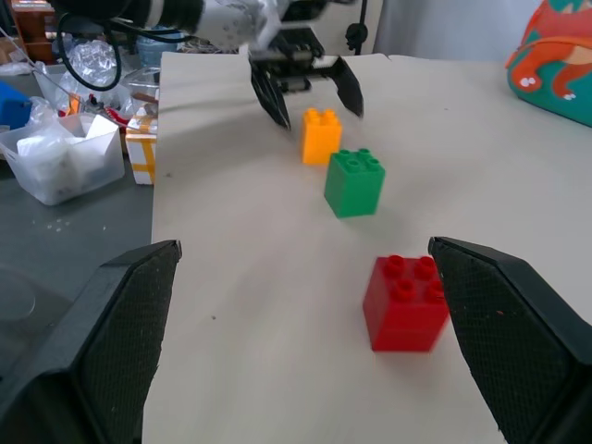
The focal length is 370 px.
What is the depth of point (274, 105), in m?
0.362
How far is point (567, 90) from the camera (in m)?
0.478
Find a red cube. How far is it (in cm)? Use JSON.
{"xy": [404, 302], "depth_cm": 15.9}
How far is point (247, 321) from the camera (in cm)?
20.2
